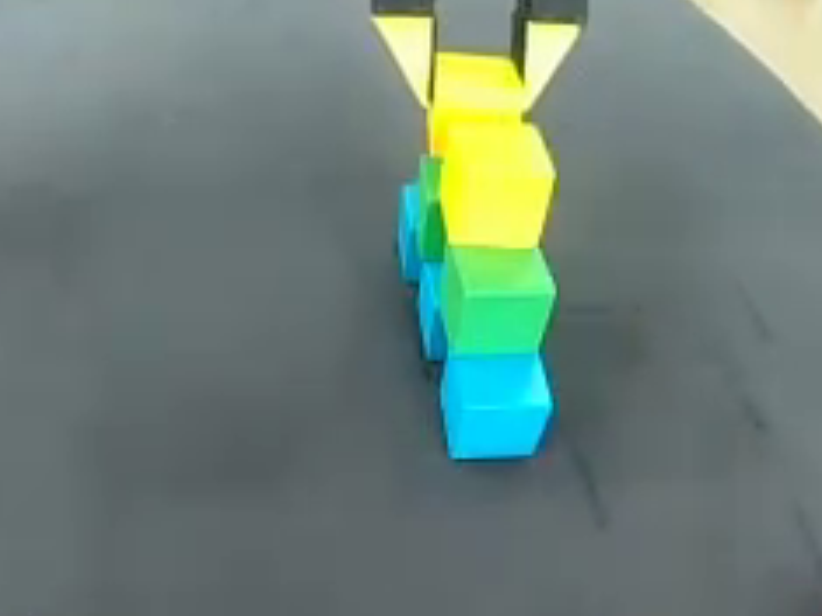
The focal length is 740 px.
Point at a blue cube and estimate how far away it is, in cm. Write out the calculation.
Pixel: (498, 400)
Opposite edges: (494, 359), (500, 457)
Span in the image = √((500 − 494)² + (457 − 359)²) = 98 px
Physical span ≈ 3.4 cm
Depth = focal length × physical span ÷ span in the image = 740 × 3.4 ÷ 98 = 25.7 cm
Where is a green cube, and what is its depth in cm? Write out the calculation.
Pixel: (498, 295)
Opposite edges: (498, 250), (498, 355)
Span in the image = 355 − 250 = 105 px
Physical span ≈ 3.4 cm
Depth = focal length × physical span ÷ span in the image = 740 × 3.4 ÷ 105 = 24.0 cm
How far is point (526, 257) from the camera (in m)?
0.23
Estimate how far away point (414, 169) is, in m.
0.36
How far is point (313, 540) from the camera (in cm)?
23.5
